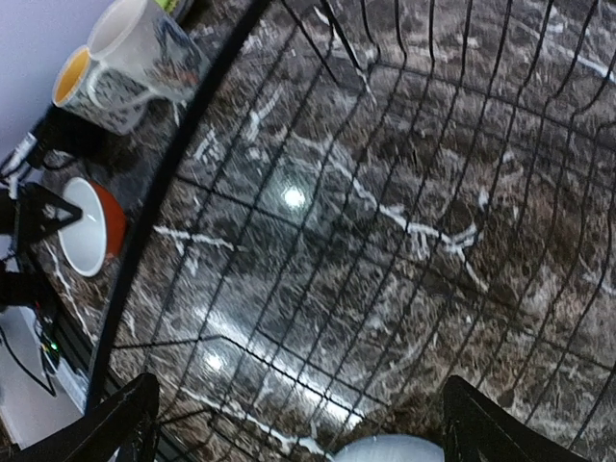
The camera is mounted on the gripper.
**Question:** which way from the gripper is the white bowl at (82, 238) in the image, left or right?
Options: left | right
**Answer:** left

**Question:** Does the cup at (114, 89) lie to the right of the claw here?
Options: Yes | No
**Answer:** No

**Question:** With respect to the picture, does the cup at (114, 89) head down or up to reach the white bowl at (82, 238)?
Options: down | up
**Answer:** down

